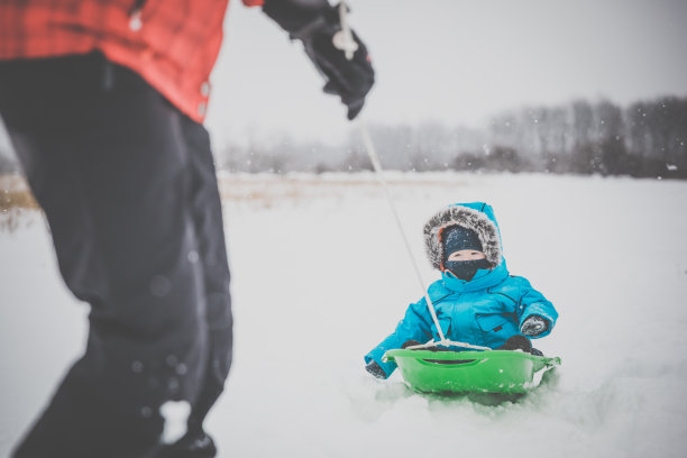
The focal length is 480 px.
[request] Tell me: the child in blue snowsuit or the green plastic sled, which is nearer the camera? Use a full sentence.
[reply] Measured from the camera, the closer of the child in blue snowsuit and the green plastic sled is the green plastic sled.
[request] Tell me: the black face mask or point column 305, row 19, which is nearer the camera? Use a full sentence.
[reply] Measured from the camera, the closer of the black face mask and point column 305, row 19 is point column 305, row 19.
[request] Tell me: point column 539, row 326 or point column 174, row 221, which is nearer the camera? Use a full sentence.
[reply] Measured from the camera, the closer of point column 539, row 326 and point column 174, row 221 is point column 174, row 221.
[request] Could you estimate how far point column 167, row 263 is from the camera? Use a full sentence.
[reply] The camera is separated from point column 167, row 263 by 58.3 cm.
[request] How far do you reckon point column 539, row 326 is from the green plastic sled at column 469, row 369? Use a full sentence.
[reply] The estimated distance from the green plastic sled at column 469, row 369 to point column 539, row 326 is 20.6 cm.
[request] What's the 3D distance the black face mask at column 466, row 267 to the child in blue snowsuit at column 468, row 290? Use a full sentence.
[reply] The Euclidean distance from the black face mask at column 466, row 267 to the child in blue snowsuit at column 468, row 290 measures 6.7 cm.
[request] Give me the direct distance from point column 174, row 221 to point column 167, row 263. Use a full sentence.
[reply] Taking depth into account, point column 174, row 221 and point column 167, row 263 are 5.2 cm apart.
